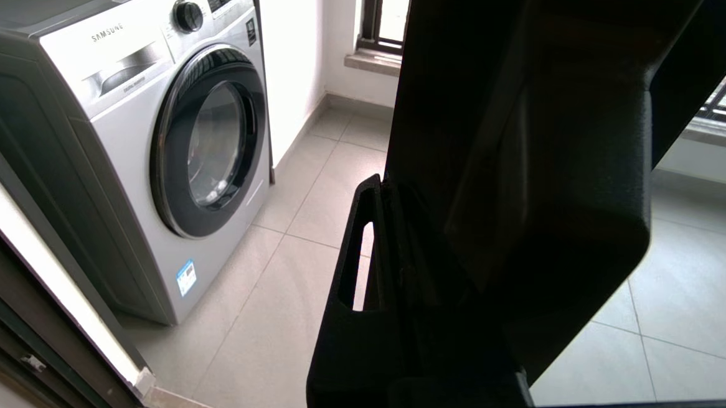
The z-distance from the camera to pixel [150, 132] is 31.1 in.
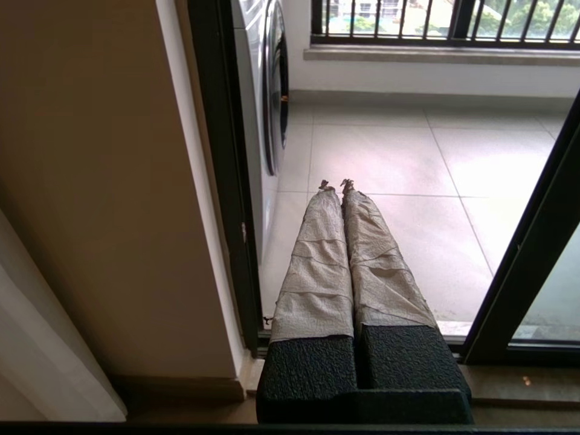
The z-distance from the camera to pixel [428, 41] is 82.4 in.
